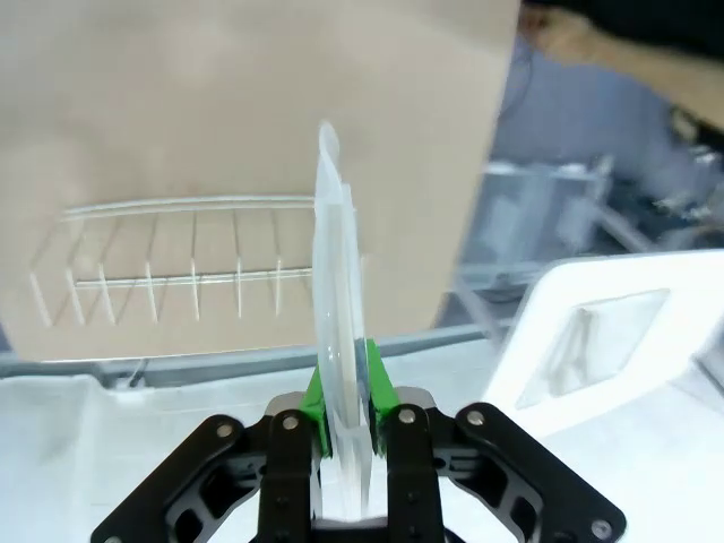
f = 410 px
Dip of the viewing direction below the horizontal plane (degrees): 52
